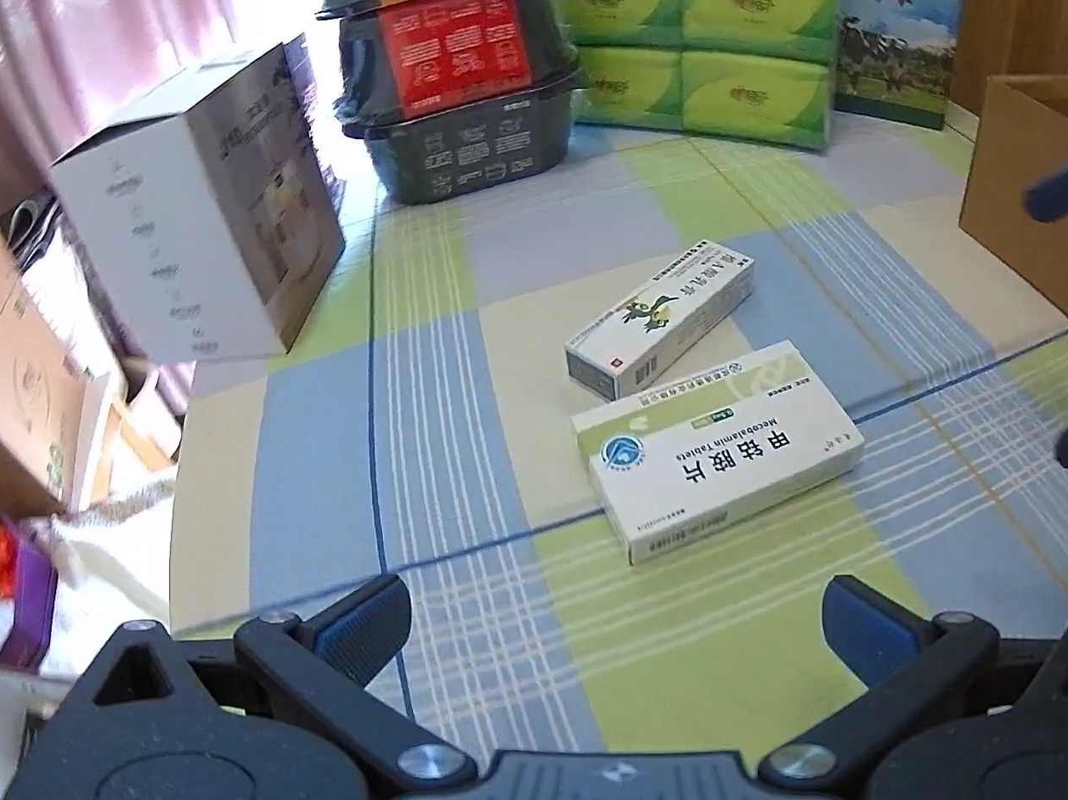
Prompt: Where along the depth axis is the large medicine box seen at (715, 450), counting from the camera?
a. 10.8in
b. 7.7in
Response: a

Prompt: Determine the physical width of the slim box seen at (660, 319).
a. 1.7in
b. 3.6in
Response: a

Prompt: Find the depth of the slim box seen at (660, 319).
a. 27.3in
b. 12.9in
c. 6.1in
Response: b

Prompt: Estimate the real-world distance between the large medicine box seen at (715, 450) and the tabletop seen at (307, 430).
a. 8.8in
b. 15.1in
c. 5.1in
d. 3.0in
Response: a

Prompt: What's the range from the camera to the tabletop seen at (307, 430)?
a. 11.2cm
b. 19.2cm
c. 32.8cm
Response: c

